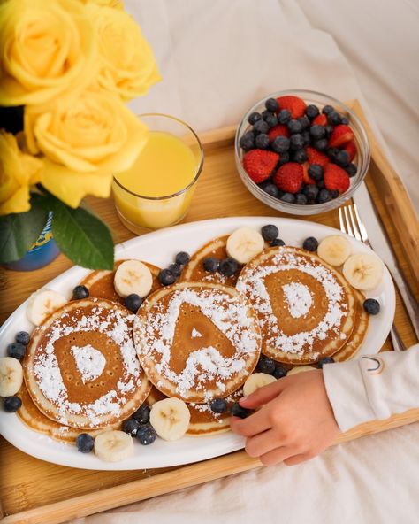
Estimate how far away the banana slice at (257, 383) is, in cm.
69.3
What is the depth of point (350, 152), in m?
0.78
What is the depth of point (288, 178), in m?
0.75
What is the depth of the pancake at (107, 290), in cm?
71.9
